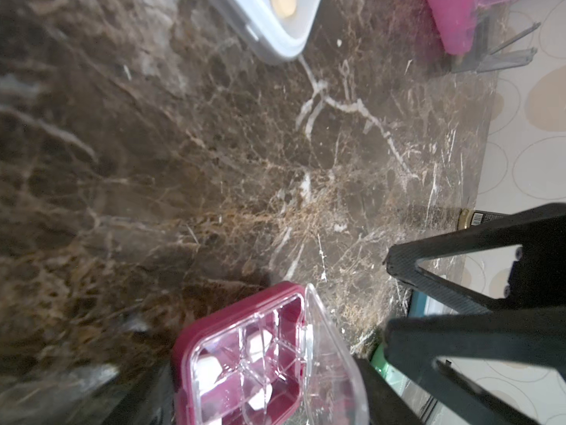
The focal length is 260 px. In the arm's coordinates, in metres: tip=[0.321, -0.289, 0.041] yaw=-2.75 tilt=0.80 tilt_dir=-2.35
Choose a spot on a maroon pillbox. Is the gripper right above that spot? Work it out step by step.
Maroon pillbox: pixel (241, 369)
Going straight down, the gripper lands at: (228, 349)
Gap right in the picture ≈ 0.006 m
Gap up in the picture ≈ -0.011 m
Picture right, in the arm's axes = (cos(yaw), sin(yaw)) = (cos(-2.75), sin(-2.75)) = (-0.924, -0.382)
Picture up, in the arm's axes = (-sin(yaw), cos(yaw)) = (0.382, -0.924)
Move = gap right × picture right + gap up × picture up = 0.006 × (-0.924, -0.382) + (-0.011) × (0.382, -0.924) = (-0.010, 0.008) m
Goal = tip + move = (0.321, -0.289) + (-0.010, 0.008) = (0.311, -0.281) m
Length of the move = √((-0.010)² + 0.008²) = 0.013 m
Lined up (within 0.02 m)? 0.013 < 0.02, so yes
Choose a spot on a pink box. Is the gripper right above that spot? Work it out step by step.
Pink box: pixel (452, 23)
Going straight down, the gripper lands at: (228, 349)
Gap right in the picture ≈ 0.236 m
Gap up in the picture ≈ 0.187 m
Picture right, in the arm's axes = (cos(yaw), sin(yaw)) = (cos(-2.75), sin(-2.75)) = (-0.924, -0.382)
Picture up, in the arm's axes = (-sin(yaw), cos(yaw)) = (0.382, -0.924)
Move = gap right × picture right + gap up × picture up = 0.236 × (-0.924, -0.382) + 0.187 × (0.382, -0.924) = (-0.147, -0.263) m
Goal = tip + move = (0.321, -0.289) + (-0.147, -0.263) = (0.174, -0.552) m
Length of the move = √((-0.147)² + (-0.263)²) = 0.301 m
Lined up (within 0.02 m)? 0.301 ≥ 0.02, so no
